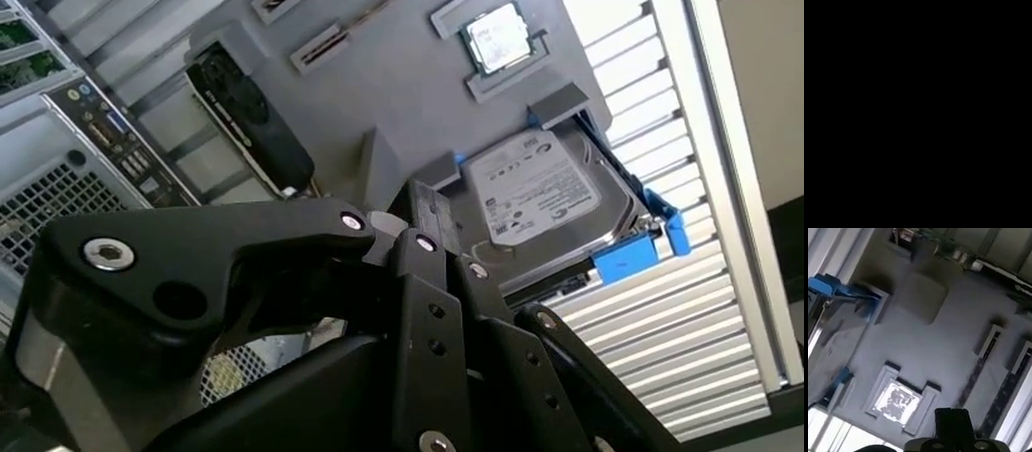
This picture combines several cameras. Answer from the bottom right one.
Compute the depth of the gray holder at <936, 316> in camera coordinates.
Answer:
13.8 in
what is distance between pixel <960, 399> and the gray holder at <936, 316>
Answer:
3.5 in
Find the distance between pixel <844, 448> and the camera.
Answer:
15.1 in
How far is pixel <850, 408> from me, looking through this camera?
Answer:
14.5 in
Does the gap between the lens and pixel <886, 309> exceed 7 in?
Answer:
yes
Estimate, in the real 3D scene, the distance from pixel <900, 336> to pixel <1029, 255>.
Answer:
6.2 in
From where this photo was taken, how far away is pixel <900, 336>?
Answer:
14.2 in
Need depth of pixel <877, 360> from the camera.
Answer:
14.3 in
